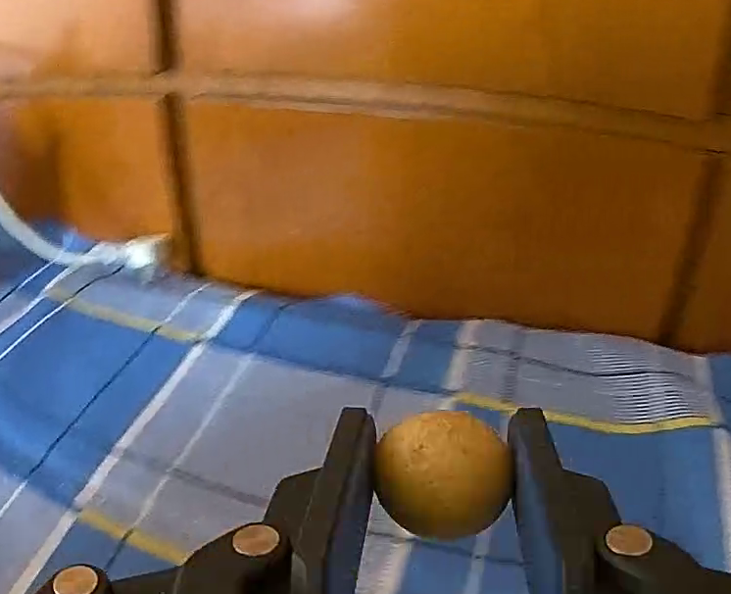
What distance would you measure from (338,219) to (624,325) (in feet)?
0.733

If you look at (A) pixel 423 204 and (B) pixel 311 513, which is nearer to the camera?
(B) pixel 311 513

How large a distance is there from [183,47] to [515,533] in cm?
38.0

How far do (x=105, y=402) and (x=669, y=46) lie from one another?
411 millimetres

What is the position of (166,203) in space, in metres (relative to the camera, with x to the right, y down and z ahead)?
(-0.165, -0.074, 0.473)

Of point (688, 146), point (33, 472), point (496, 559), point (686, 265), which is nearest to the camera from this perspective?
point (496, 559)

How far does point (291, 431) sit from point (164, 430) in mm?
78

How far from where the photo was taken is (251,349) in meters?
0.403

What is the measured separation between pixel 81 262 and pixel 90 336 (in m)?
0.116

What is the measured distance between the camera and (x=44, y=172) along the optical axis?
1.633 ft

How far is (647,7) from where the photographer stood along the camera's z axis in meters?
0.293

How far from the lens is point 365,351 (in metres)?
0.398

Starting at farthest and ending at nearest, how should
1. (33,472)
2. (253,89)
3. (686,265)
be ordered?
(253,89) > (686,265) > (33,472)

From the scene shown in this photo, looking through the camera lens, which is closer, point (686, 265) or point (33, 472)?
point (33, 472)

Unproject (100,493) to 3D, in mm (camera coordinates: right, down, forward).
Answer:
(-149, 109, 301)

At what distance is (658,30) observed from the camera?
0.298 metres

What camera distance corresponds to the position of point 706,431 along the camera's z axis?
307 millimetres

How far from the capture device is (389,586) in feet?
0.854

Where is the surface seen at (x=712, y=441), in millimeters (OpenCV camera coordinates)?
(197, 87, 299)

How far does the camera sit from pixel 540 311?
0.425 meters

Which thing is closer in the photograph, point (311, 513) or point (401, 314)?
point (311, 513)

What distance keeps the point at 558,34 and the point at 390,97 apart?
114mm

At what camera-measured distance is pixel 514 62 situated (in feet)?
1.104
